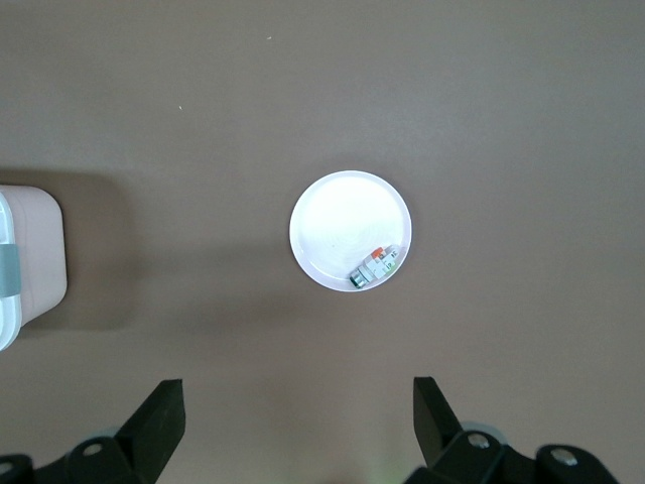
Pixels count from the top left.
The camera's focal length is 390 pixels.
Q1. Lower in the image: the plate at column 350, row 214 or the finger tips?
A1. The finger tips

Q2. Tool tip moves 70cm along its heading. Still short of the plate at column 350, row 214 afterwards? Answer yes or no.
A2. No

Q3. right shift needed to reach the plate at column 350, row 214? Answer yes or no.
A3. Yes

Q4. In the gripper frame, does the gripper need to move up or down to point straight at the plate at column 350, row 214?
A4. Up

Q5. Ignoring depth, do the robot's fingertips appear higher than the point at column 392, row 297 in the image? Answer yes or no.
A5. No

